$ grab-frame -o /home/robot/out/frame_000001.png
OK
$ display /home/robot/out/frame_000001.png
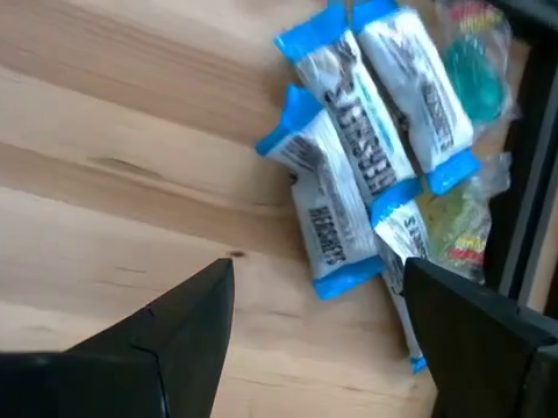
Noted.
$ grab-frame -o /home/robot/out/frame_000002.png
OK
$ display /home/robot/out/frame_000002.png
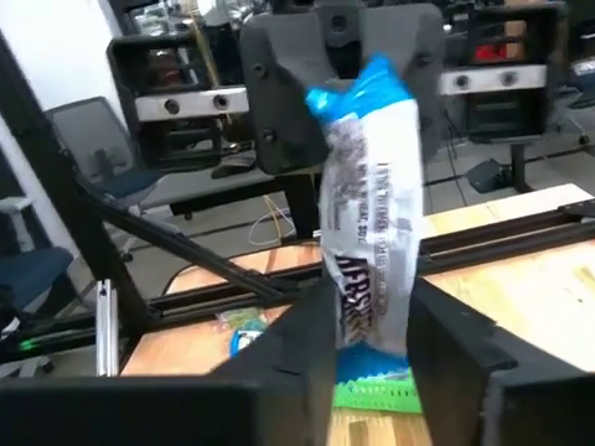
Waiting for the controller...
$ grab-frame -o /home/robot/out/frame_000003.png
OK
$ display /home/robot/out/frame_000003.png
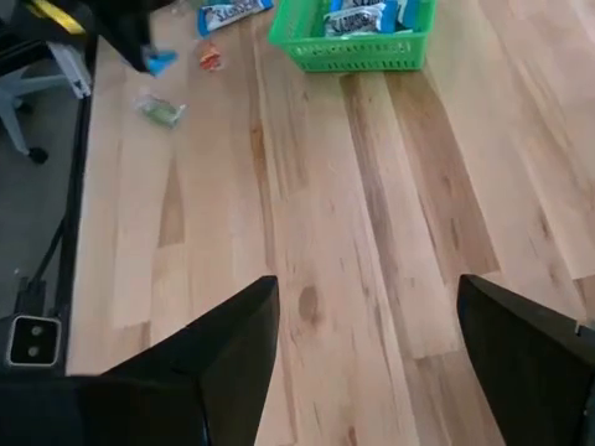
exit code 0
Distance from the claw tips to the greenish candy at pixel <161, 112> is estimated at 17 inches.
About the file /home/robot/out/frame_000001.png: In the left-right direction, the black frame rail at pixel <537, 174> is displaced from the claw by 4 inches right.
